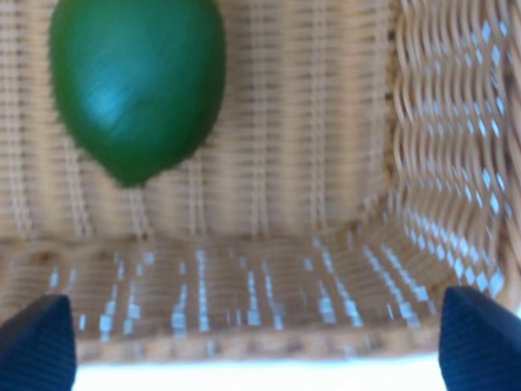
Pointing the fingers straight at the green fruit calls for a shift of 0.037 m left and 0.049 m up.
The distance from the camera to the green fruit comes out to 0.174 m.
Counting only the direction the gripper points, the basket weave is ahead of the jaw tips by 0.122 m.
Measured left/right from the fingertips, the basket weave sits 0.046 m right.
